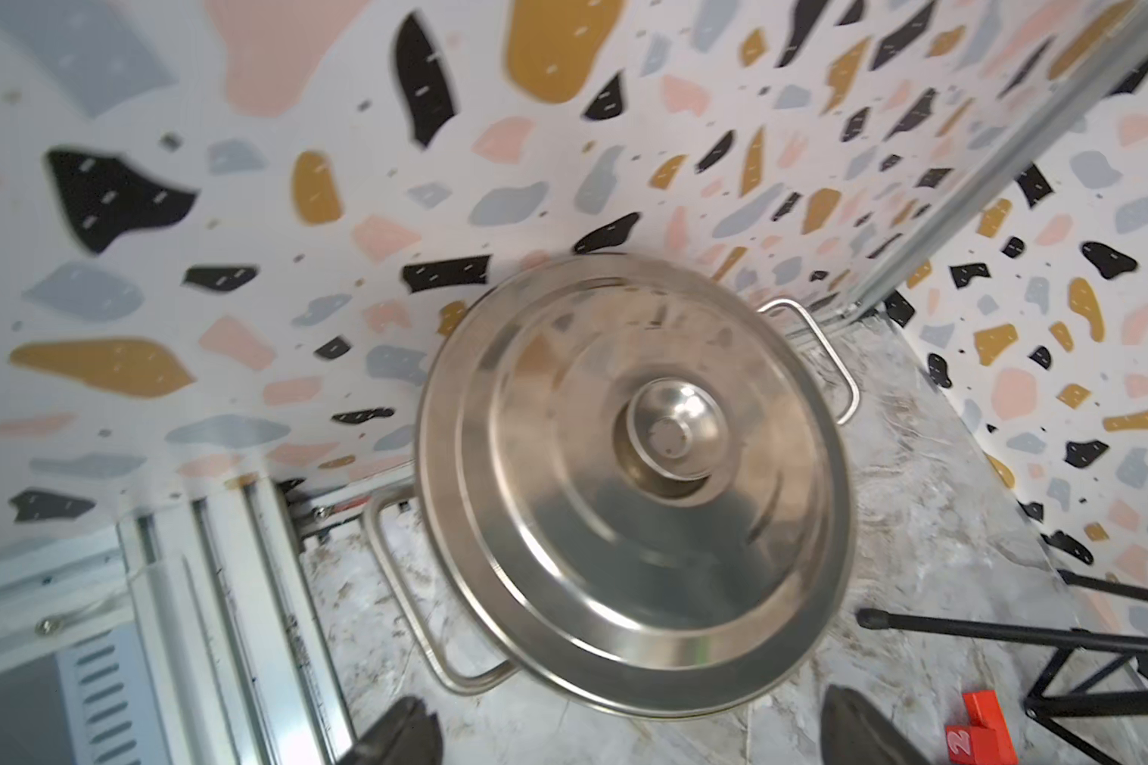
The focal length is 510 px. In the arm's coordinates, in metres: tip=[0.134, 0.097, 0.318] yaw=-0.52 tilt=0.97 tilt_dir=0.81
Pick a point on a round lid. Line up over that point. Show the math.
Round lid: pixel (620, 523)
Going straight down, the gripper lands at: (487, 704)
Error right in the image ≈ 0.042 m
Error up in the image ≈ 0.078 m
Image right, in the arm's axes = (cos(yaw), sin(yaw)) = (cos(-0.52), sin(-0.52)) = (0.868, -0.497)
Image up, in the arm's axes = (-sin(yaw), cos(yaw)) = (0.497, 0.868)
Move = error right × image right + error up × image up = 0.042 × (0.868, -0.497) + 0.078 × (0.497, 0.868) = (0.075, 0.047) m
Target = tip + move = (0.134, 0.097) + (0.075, 0.047) = (0.209, 0.144) m
Length of the move = √(0.075² + 0.047²) = 0.089 m
Lined up already (within 0.02 m)? 0.089 ≥ 0.02, so no
